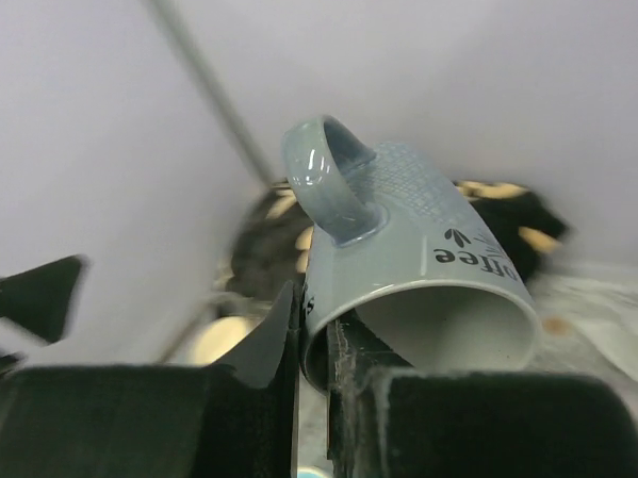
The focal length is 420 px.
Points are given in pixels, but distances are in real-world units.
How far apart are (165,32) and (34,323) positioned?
74.1 cm

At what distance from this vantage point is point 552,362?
2.184ft

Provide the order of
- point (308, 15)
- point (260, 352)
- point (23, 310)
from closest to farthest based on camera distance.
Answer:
point (260, 352), point (23, 310), point (308, 15)

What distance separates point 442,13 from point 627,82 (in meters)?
0.26

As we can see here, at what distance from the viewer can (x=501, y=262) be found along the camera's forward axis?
0.12 metres

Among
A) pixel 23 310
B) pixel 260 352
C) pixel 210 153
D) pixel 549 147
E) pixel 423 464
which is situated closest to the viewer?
pixel 423 464

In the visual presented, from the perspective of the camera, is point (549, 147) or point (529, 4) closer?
point (529, 4)

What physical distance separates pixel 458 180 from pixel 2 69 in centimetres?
79.4

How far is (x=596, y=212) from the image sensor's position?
0.68 m

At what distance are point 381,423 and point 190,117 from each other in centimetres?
97.0

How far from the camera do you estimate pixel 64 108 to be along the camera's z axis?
732 millimetres

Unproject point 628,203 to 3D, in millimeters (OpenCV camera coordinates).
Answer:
(478, -54, 637)

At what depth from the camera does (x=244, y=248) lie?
87.6 centimetres

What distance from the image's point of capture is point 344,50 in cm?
70.8

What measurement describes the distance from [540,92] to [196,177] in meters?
0.69

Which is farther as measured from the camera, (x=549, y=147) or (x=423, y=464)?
(x=549, y=147)

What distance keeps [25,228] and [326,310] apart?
30.55 inches

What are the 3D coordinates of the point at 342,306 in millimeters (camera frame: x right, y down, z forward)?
(6, 18, 110)

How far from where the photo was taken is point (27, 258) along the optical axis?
707mm

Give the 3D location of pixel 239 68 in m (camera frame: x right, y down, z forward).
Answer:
(-0.167, -0.355, 0.866)

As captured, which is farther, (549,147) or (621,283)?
(621,283)

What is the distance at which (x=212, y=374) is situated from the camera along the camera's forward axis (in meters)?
0.03

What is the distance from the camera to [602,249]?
0.72 metres
